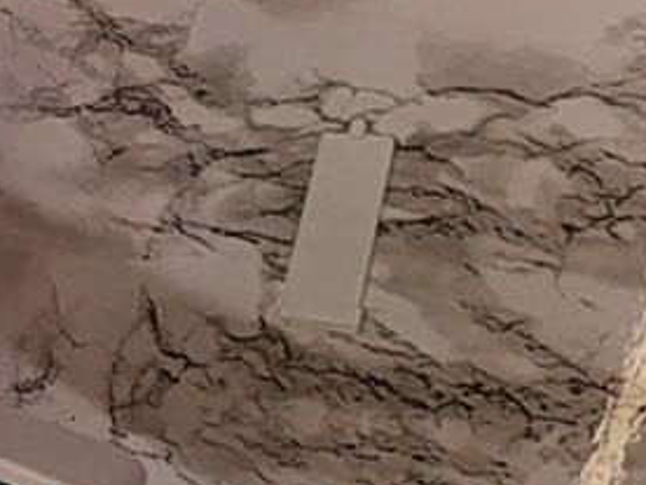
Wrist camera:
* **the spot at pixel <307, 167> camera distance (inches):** 10
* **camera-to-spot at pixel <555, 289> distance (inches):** 8
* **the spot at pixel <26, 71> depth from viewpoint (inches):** 12
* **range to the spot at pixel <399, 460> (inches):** 8
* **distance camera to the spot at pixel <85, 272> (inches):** 10
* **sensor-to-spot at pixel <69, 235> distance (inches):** 11
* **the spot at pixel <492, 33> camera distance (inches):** 10
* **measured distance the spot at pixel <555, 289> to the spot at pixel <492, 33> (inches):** 3
